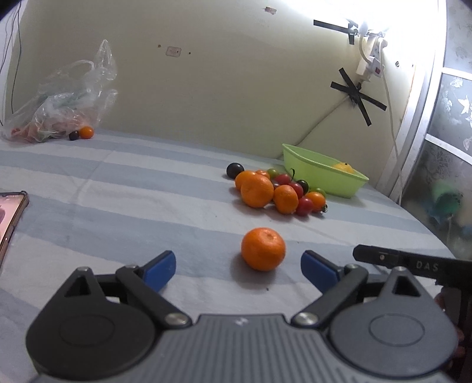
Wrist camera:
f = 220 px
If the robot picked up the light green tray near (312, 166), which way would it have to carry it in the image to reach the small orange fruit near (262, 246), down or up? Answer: Down
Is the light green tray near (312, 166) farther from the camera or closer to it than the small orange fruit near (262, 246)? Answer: Farther
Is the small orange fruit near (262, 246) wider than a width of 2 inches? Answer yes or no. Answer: No
